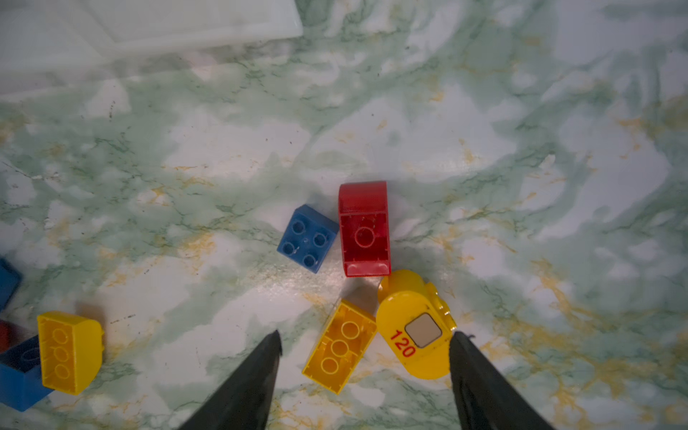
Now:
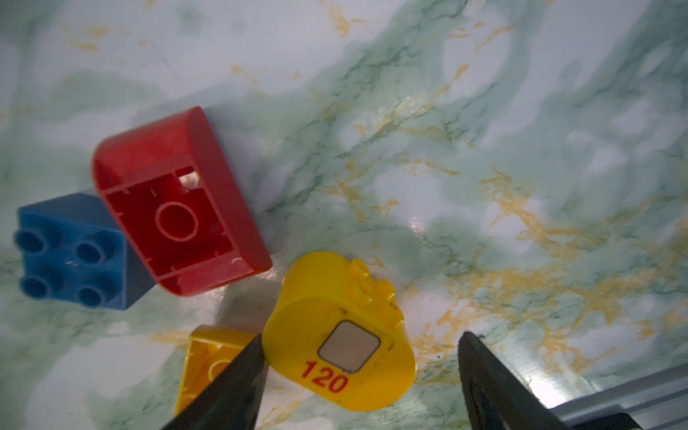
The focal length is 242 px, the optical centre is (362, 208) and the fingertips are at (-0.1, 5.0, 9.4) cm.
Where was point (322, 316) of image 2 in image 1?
[415, 306]
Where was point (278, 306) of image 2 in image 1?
[392, 293]
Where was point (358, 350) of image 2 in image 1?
[427, 334]
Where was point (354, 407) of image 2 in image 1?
[413, 371]
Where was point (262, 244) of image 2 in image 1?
[389, 259]
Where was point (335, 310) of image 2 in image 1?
[423, 305]
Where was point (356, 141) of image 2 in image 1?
[458, 217]
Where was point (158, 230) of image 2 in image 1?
[354, 238]
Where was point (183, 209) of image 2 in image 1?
[370, 231]
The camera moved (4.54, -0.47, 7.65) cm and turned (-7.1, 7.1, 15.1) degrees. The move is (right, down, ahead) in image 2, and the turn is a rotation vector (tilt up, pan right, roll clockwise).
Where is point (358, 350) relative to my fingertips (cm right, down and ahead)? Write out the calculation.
Match in image 1: (427, 334)
Lens distortion: small
Without the rotation = (427, 334) rotated by (7.1, -7.1, -15.1) degrees = (418, 280)
Disparity in y = 280 - 350 = -70 px
Pixels from centre = 280 - 208 = 72 px
Depth = (focal length * move down - pixels from centre * move ahead) / disparity = (242 * (-0.47) - 72 * 7.65) / (-70) = (-113.74 - 550.8) / (-70) = -664.54 / (-70) = 9.5 cm
Right of the camera: about -0.2 cm
Down from the camera: about 5.2 cm
From the fingertips = (right, down, depth) - fingertips = (-0.2, 5.2, 9.5) - (-0.1, 5.0, 9.4) = (-0.1, 0.2, 0.1) cm
Would closing now pinch that exact spot? yes
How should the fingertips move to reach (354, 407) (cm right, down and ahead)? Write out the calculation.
Match in image 1: (413, 371)
Lens distortion: small
Without the rotation = (413, 371) rotated by (7.1, -7.1, -15.1) degrees = (413, 314)
Disparity in y = 314 - 407 = -93 px
Pixels from centre = 314 - 208 = 106 px
Depth = (focal length * move down - pixels from centre * move ahead) / disparity = (242 * (-0.47) - 106 * 7.65) / (-93) = (-113.74 - 810.9) / (-93) = -924.64 / (-93) = 9.9 cm
Right of the camera: about -0.4 cm
Down from the camera: about 7.7 cm
From the fingertips = (right, down, depth) - fingertips = (-0.4, 7.7, 9.9) - (-0.1, 5.0, 9.4) = (-0.3, 2.7, 0.5) cm
Would closing now pinch that exact spot? no
